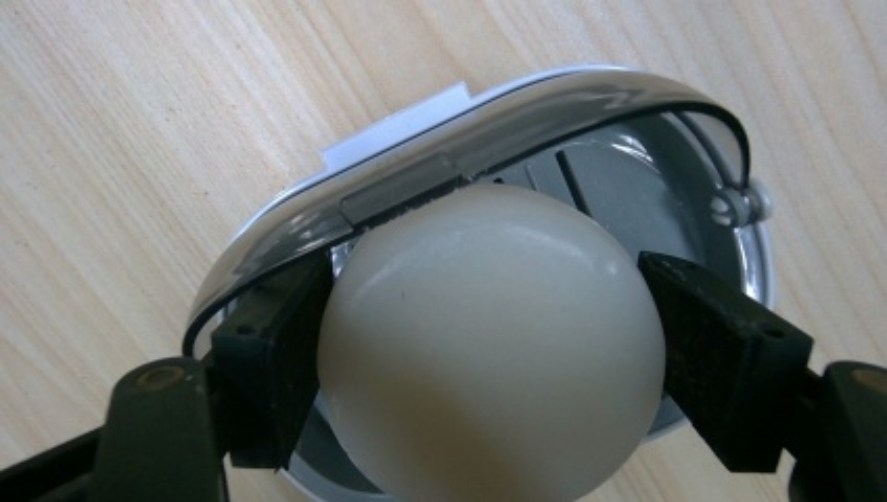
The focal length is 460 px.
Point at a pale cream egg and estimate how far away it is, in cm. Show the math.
Location: (492, 335)
Edge pixels: (321, 343), (664, 343)
Size in pixels = 664 − 321 = 343 px
Physical size ≈ 6.1 cm
Distance from the camera = focal length × physical size ÷ size in pixels = 460 × 6.1 ÷ 343 = 8.2 cm
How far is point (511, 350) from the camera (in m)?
0.076
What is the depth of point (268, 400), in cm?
6.7
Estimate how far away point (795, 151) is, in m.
0.139
